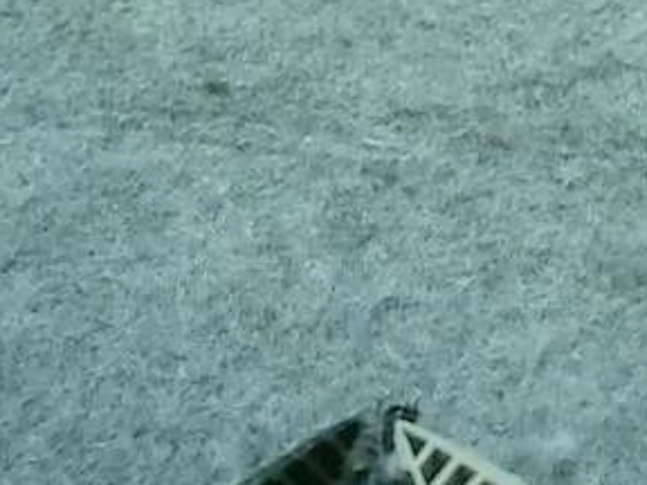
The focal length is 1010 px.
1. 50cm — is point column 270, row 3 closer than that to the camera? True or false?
true
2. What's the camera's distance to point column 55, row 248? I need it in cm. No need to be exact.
22cm
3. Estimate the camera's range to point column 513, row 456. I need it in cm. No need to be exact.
17cm
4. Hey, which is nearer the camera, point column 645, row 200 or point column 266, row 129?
point column 645, row 200
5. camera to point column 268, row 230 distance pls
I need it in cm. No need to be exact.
21cm
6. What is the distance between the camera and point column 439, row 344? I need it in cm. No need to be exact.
19cm
